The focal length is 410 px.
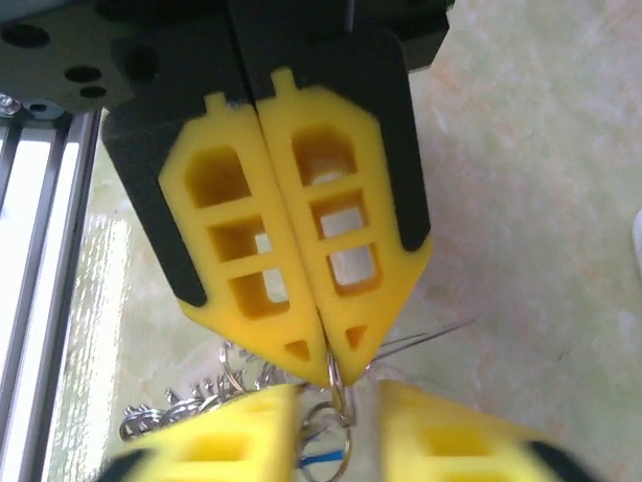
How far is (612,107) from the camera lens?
389 mm

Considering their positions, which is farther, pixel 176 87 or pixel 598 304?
pixel 598 304

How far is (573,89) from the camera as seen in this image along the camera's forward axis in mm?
389

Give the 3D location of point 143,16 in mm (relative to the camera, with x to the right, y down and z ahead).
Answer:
(-29, -37, 67)

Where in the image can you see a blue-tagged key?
[342, 466]

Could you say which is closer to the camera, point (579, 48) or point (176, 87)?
point (176, 87)

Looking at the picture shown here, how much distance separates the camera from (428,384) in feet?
0.883

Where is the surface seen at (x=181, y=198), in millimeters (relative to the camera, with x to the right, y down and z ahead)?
(-25, -8, 74)

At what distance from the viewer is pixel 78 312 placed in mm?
252

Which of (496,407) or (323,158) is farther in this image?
(496,407)

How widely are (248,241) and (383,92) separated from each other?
0.135 ft

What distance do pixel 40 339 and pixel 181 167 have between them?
0.236 metres

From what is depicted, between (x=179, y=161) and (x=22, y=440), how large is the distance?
0.243m

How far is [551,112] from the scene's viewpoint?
37.4 cm

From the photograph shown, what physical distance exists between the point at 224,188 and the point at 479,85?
0.359 metres

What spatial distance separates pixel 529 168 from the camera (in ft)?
1.135

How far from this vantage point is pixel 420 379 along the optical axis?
0.884ft

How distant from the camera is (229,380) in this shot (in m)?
0.249
